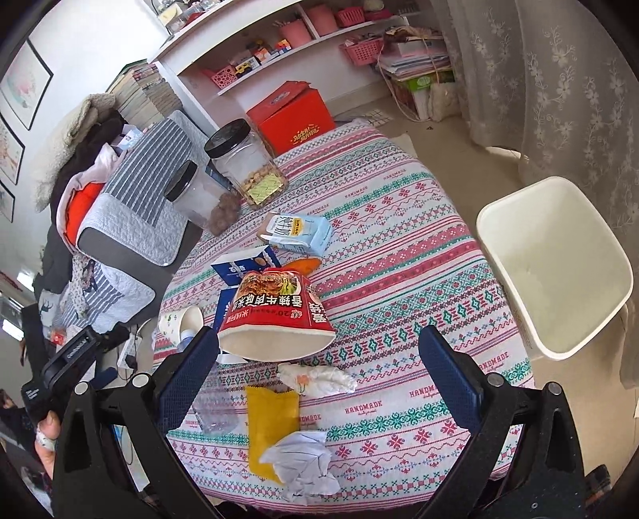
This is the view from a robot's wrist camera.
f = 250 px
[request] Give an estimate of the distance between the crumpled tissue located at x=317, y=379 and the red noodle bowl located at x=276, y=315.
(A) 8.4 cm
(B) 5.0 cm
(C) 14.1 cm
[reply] A
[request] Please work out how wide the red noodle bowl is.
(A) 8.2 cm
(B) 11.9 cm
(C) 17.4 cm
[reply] B
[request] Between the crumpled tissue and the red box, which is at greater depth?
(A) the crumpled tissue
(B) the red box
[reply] B
